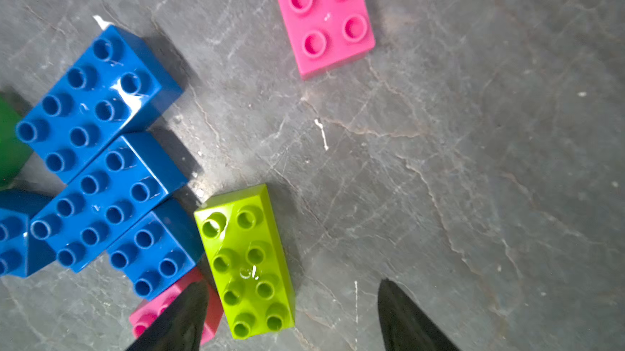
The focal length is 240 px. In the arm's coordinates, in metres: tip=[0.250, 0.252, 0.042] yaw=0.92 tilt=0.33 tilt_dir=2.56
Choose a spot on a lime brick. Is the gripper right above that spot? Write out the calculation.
Lime brick: pixel (250, 262)
Where the gripper would land: (297, 248)
Offset right in the picture ≈ -0.021 m
Offset up in the picture ≈ 0.006 m (measured parallel to the ground, though from here the point appears below the landing spot)
Picture right, in the arm's axes = (cos(yaw), sin(yaw)) = (cos(0.92), sin(0.92)) = (0.606, 0.796)
Picture up, in the arm's axes = (-sin(yaw), cos(yaw)) = (-0.796, 0.606)
Move = offset right · picture right + offset up · picture up = -0.021 · (0.606, 0.796) + 0.006 · (-0.796, 0.606) = (-0.018, -0.013) m
Goal = tip + move = (0.250, 0.252) + (-0.018, -0.013) = (0.232, 0.239) m
Length of the move = √((-0.018)² + (-0.013)²) = 0.022 m
Lined up (within 0.02 m)? 0.022 ≥ 0.02, so no
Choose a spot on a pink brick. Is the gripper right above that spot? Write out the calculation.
Pink brick: pixel (326, 17)
Where the gripper would land: (297, 248)
Offset right in the picture ≈ 0.012 m
Offset up in the picture ≈ 0.102 m
Picture right, in the arm's axes = (cos(yaw), sin(yaw)) = (cos(0.92), sin(0.92)) = (0.606, 0.796)
Picture up, in the arm's axes = (-sin(yaw), cos(yaw)) = (-0.796, 0.606)
Move = offset right · picture right + offset up · picture up = 0.012 · (0.606, 0.796) + 0.102 · (-0.796, 0.606) = (-0.074, 0.071) m
Goal = tip + move = (0.250, 0.252) + (-0.074, 0.071) = (0.176, 0.323) m
Length of the move = √((-0.074)² + 0.071²) = 0.103 m
Lined up (within 0.02 m)? 0.103 ≥ 0.02, so no
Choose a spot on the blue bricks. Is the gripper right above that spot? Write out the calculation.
Blue bricks: pixel (105, 102)
Where the gripper would land: (297, 248)
Offset right in the picture ≈ -0.079 m
Offset up in the picture ≈ 0.071 m
Picture right, in the arm's axes = (cos(yaw), sin(yaw)) = (cos(0.92), sin(0.92)) = (0.606, 0.796)
Picture up, in the arm's axes = (-sin(yaw), cos(yaw)) = (-0.796, 0.606)
Move = offset right · picture right + offset up · picture up = -0.079 · (0.606, 0.796) + 0.071 · (-0.796, 0.606) = (-0.104, -0.020) m
Goal = tip + move = (0.250, 0.252) + (-0.104, -0.020) = (0.146, 0.232) m
Length of the move = √((-0.104)² + (-0.020)²) = 0.106 m
Lined up (within 0.02 m)? 0.106 ≥ 0.02, so no
